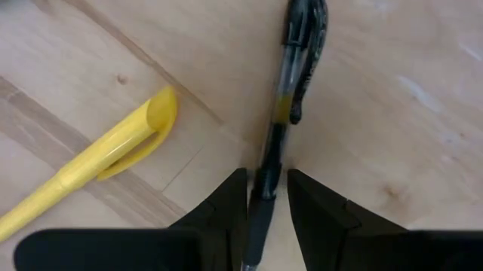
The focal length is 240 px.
[request] Moving the yellow pen at (90,169) the greatest distance sideways to touch a side border, which border, right or left, would it touch?
[reply] Right.
[request] To switch this shot from landscape to portrait, suppose you rotate it a quarter turn to the left, counterclockwise. Would the black pen at (283,120) then sit below or above the yellow pen at (90,169)?
[reply] Above.
